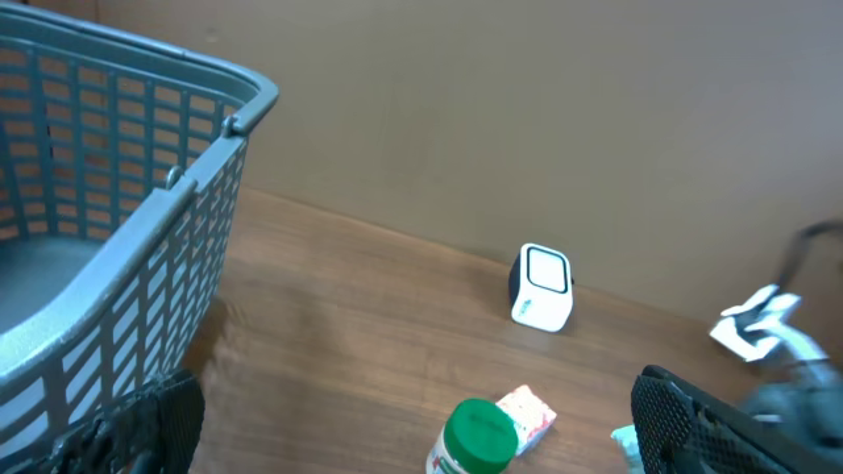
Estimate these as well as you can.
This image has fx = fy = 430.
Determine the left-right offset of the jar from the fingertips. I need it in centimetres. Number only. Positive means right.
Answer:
+4.8
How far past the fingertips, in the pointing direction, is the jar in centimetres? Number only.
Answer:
18.4
